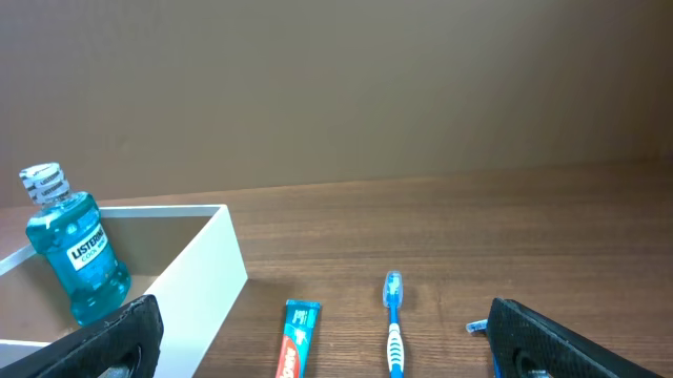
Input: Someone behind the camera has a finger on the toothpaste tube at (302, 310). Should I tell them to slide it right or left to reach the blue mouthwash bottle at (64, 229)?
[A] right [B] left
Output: [B]
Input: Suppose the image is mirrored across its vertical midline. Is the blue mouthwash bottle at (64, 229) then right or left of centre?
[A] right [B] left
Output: [A]
